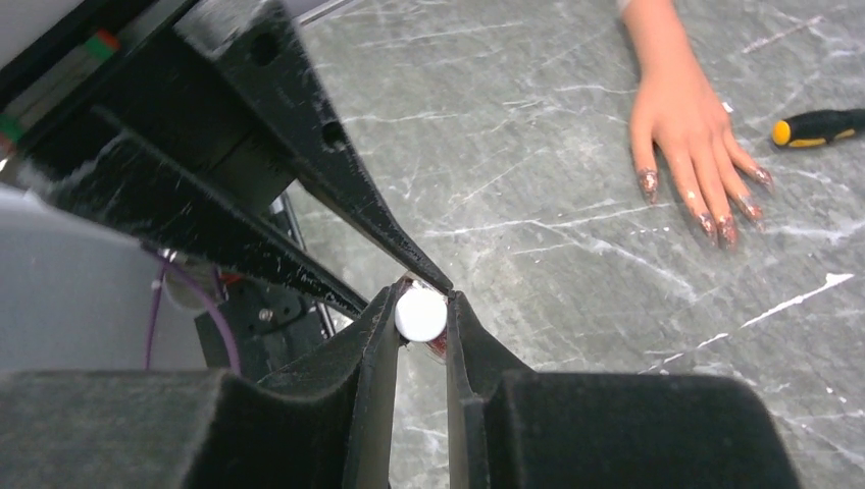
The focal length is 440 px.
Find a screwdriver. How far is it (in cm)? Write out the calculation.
Position in the image: (815, 127)
Endpoints: (816, 111), (822, 145)
Apparent size = √((822 − 816)² + (145 − 111)²) = 35 px
Actual size ≈ 2.9 cm
Depth = focal length × actual size ÷ apparent size = 440 × 2.9 ÷ 35 = 36.5 cm
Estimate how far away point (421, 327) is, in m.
0.128
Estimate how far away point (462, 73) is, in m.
0.483
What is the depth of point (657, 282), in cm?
39.2
